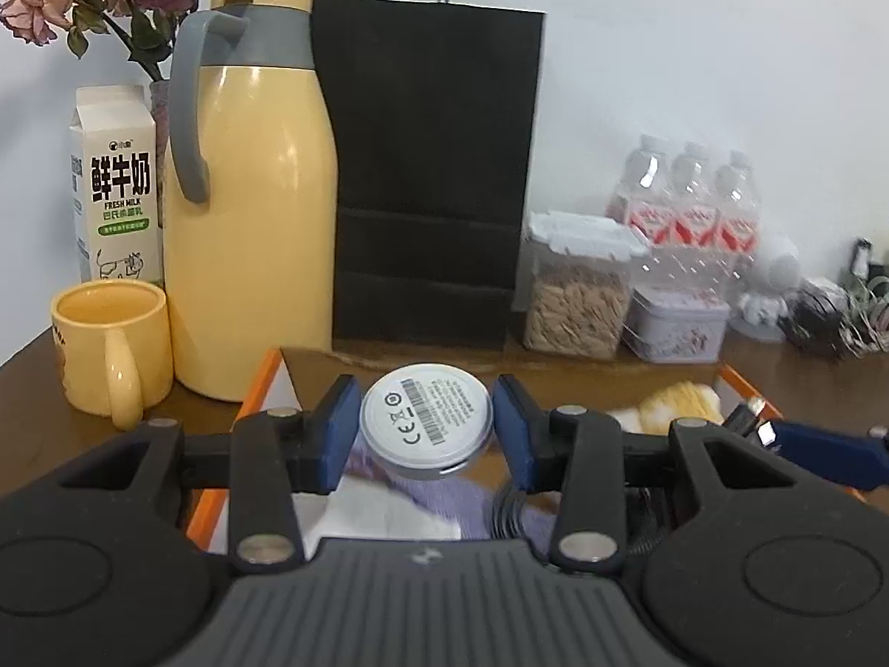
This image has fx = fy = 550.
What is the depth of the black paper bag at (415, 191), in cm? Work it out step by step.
Physical span ≈ 32.5 cm
Opposite edges: (405, 341), (429, 3)
Span in the image = √((429 − 405)² + (341 − 3)²) = 339 px
Distance = focal length × physical span / span in the image = 550 × 32.5 / 339 = 52.7 cm
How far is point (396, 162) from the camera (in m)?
0.507
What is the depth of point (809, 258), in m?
0.655
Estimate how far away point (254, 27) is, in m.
0.350
